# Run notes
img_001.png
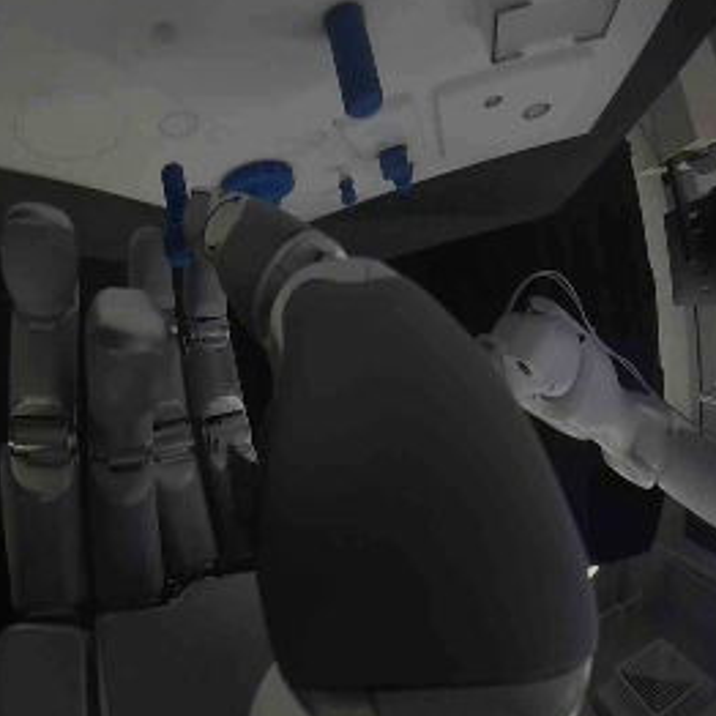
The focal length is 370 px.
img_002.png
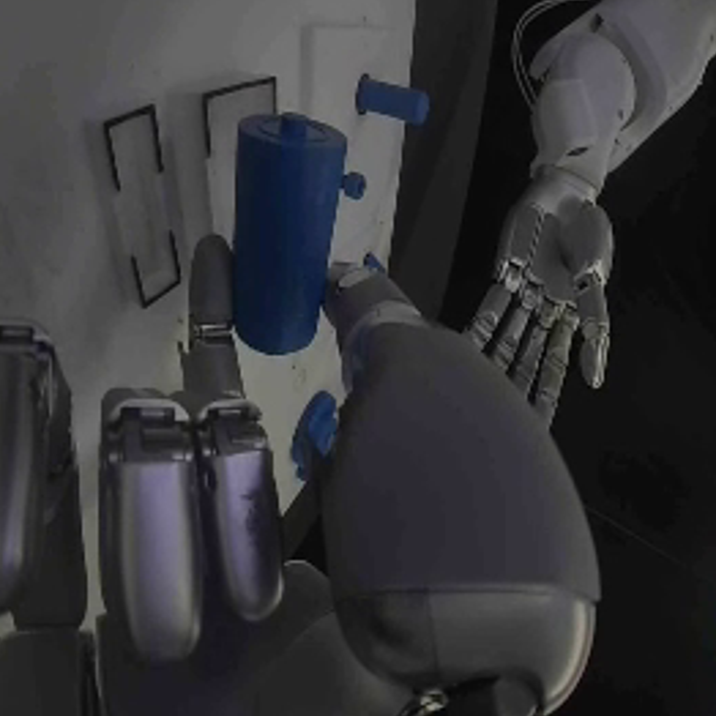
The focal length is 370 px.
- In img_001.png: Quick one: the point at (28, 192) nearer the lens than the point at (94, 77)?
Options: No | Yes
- No
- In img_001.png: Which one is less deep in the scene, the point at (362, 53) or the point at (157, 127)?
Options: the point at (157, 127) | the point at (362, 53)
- the point at (362, 53)
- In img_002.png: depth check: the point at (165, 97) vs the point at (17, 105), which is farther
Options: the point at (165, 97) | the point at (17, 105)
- the point at (165, 97)
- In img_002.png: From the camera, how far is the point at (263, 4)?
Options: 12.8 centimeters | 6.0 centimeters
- 12.8 centimeters
